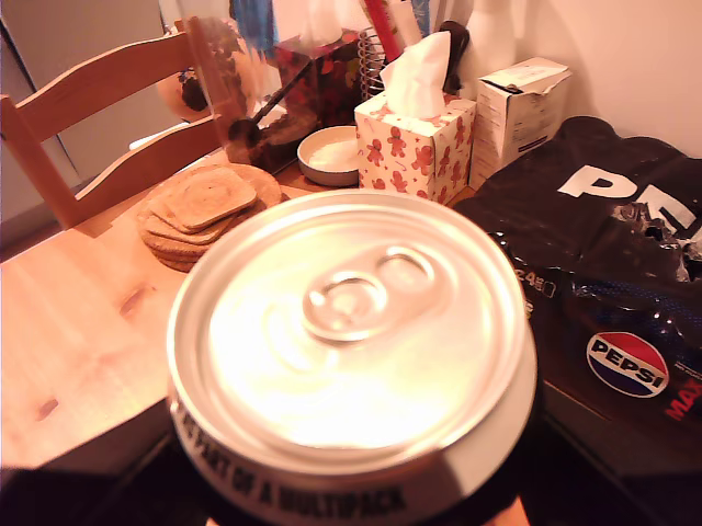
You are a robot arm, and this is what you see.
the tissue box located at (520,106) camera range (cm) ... 55.9
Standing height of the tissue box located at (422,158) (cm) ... 12.6
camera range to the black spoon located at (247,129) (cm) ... 72.7
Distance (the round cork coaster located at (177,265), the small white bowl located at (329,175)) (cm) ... 23.5
